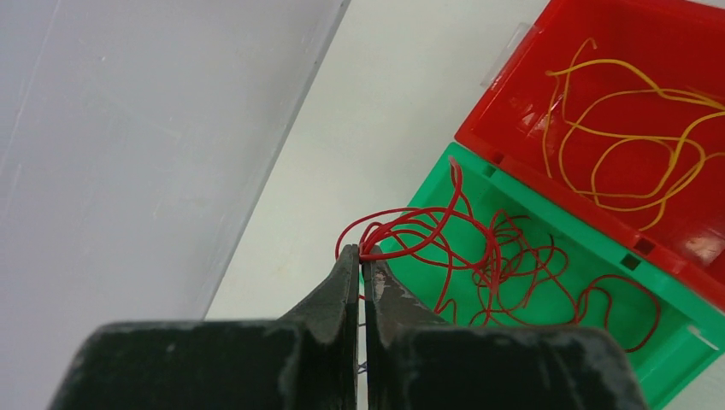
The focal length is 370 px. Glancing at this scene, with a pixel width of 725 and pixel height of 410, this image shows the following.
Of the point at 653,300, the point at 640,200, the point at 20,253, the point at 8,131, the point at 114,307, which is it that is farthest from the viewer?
the point at 114,307

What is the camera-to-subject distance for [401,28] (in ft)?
1.282

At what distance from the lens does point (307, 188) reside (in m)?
0.432

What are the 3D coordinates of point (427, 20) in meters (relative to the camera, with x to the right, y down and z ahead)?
(0.060, -0.189, 0.373)

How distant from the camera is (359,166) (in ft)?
1.287

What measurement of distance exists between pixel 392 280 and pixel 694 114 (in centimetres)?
24.8

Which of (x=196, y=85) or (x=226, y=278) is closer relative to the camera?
(x=196, y=85)

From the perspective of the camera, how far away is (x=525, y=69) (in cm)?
23.5

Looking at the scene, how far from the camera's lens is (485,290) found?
11.40 inches

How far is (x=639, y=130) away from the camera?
24.7cm

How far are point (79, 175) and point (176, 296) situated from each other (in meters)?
0.201

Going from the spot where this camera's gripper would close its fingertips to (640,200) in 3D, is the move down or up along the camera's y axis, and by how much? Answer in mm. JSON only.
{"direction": "up", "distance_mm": 22}

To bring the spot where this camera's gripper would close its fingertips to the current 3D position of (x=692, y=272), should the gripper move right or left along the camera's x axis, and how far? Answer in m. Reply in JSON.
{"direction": "right", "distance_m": 0.154}

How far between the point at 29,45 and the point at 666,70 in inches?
18.05

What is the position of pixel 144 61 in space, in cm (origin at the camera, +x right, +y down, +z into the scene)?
(-21.4, -13.9, 34.9)

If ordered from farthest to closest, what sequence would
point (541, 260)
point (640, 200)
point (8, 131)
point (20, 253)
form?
point (20, 253) → point (8, 131) → point (541, 260) → point (640, 200)

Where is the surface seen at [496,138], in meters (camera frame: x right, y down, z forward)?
(0.090, -0.048, 0.260)

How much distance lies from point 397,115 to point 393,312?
0.316 meters

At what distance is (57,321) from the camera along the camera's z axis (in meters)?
0.395

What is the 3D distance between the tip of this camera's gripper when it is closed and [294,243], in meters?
0.293

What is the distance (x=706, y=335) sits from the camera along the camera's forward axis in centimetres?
18.6

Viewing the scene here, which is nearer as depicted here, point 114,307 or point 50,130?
point 50,130

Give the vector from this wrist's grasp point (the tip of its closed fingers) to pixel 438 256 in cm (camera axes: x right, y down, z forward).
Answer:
(6.0, 2.4, 16.1)

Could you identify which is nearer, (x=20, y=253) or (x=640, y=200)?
(x=640, y=200)

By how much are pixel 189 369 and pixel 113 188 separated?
426 mm

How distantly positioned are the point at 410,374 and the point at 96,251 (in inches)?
18.36

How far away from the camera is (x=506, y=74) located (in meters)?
0.233
